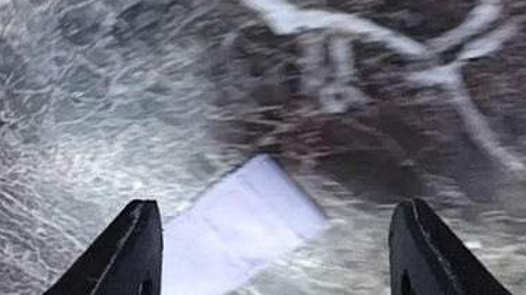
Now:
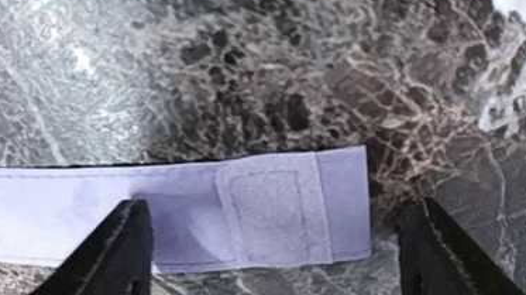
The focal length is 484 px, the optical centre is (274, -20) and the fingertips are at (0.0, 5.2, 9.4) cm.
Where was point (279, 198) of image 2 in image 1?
[238, 211]
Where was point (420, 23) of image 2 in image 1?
[241, 71]
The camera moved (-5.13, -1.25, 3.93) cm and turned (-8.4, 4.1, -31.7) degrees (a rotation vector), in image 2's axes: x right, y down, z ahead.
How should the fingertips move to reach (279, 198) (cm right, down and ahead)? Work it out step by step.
Same point in image 1: (238, 211)
Lens distortion: too large to triangulate
Depth ≈ 9.4 cm
Right of the camera ≈ 0.1 cm
Down from the camera ≈ 4.5 cm
From the fingertips = (right, down, depth) - fingertips = (0.1, 4.5, 9.4) - (0.0, 5.2, 9.4) = (0.1, -0.7, 0.0) cm
Is that point where the fingertips would close? yes
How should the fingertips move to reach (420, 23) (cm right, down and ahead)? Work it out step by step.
Same point in image 1: (241, 71)
Lens distortion: small
Without the rotation = (241, 71) rotated by (8.4, -4.1, 31.7) degrees = (184, -37)
Shift in x = 184 - 420 = -236 px
Pixels from centre = 184 - 274 = -90 px
Depth = (focal length * move right - pixels from centre * move ahead) / shift = (484 * (-5.13) - (-90) * 3.93) / (-236) = (-2482.92 - (-353.7)) / (-236) = -2129.22 / (-236) = 9.0 cm
Right of the camera = (x - centre x) * depth / focal length = (420 - 274) * 9.0 / 484 = 2.7 cm
Down from the camera = (y - centre y) * depth / focal length = (23 - (-20)) * 9.0 / 484 = 0.8 cm
From the fingertips = (right, down, depth) - fingertips = (2.7, 0.8, 9.0) - (0.0, 5.2, 9.4) = (2.7, -4.4, -0.4) cm
Is that point where the fingertips would close? no
